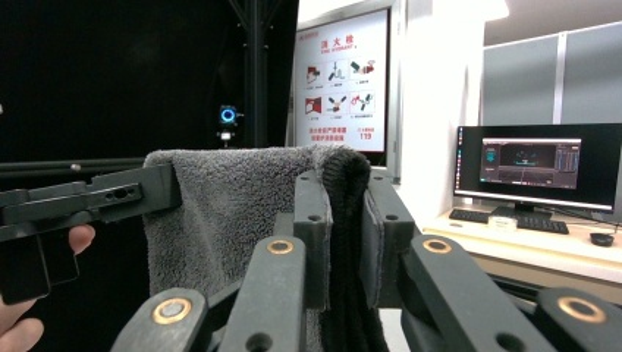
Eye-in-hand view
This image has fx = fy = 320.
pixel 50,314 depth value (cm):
110.7
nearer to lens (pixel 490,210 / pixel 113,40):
pixel 113,40
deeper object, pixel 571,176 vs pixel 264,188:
pixel 571,176
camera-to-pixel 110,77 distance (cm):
108.9
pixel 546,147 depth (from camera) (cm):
139.3
